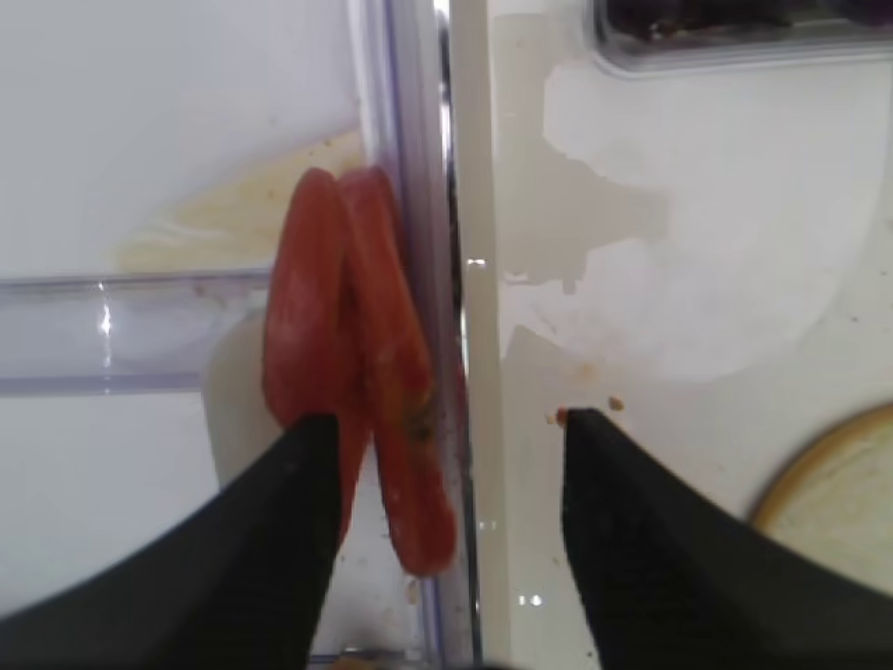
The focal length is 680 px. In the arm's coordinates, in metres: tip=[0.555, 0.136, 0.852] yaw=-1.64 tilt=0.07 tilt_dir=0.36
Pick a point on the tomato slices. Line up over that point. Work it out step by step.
Tomato slices: at (364, 420)
Spot straight below the gripper: (456, 327)
Gap right in the image ~ -0.020 m
Gap up in the image ~ -0.007 m
Image right, in the arm's axes = (cos(yaw), sin(yaw)) = (cos(-1.64), sin(-1.64)) = (-0.069, -0.998)
Image up, in the arm's axes = (-sin(yaw), cos(yaw)) = (0.998, -0.069)
Move = gap right * image right + gap up * image up = -0.020 * (-0.069, -0.998) + (-0.007) * (0.998, -0.069) = (-0.006, 0.020) m
New position = tip + move = (0.555, 0.136) + (-0.006, 0.020) = (0.549, 0.156) m
Distance to move = sqrt((-0.006)**2 + 0.020**2) = 0.021 m
Lined up already (within 0.02 m)? 0.021 >= 0.02, so no
